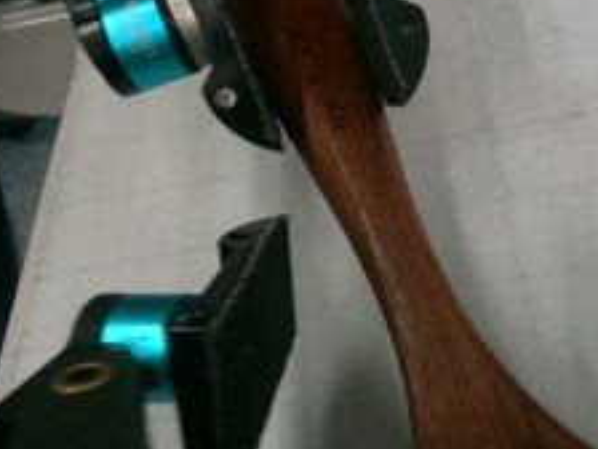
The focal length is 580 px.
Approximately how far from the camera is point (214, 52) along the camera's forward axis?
9.5 cm

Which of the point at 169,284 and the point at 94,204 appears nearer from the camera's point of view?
the point at 169,284

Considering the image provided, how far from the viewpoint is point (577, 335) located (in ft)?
0.353

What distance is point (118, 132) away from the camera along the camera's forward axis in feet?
0.584

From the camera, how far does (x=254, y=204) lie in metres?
0.149

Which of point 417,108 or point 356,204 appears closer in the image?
point 356,204

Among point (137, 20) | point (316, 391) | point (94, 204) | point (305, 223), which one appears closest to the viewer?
point (137, 20)

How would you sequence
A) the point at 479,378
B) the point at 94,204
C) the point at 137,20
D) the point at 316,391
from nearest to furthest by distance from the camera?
1. the point at 479,378
2. the point at 137,20
3. the point at 316,391
4. the point at 94,204

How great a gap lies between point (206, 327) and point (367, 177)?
1.73 inches

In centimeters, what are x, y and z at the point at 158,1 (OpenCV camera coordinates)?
(-2.1, -3.4, 9.5)

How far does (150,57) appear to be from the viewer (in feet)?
0.318

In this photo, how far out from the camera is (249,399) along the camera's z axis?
7.6 centimetres

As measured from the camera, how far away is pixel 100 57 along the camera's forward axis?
9.7 centimetres

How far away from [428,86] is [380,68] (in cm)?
5.7

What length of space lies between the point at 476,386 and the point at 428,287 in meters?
0.019

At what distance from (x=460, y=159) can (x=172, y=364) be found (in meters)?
0.092

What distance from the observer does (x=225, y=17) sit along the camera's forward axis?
9.4 centimetres

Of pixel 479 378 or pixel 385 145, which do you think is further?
pixel 385 145

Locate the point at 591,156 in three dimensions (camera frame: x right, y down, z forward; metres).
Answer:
(0.068, -0.016, 0.126)

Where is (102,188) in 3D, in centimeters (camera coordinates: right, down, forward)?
(-5.2, -1.0, 16.8)

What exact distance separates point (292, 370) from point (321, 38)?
0.068 m

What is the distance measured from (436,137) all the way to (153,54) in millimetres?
73

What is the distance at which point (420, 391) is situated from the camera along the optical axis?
0.075 metres
